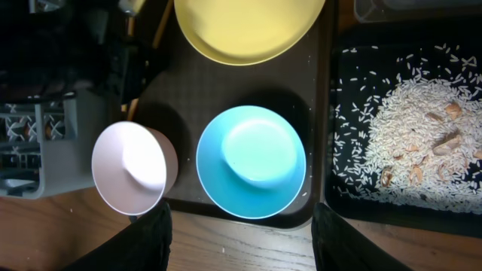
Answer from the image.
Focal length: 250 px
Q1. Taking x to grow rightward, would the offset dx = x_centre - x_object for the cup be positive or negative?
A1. positive

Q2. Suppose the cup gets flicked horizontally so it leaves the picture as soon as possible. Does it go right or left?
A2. left

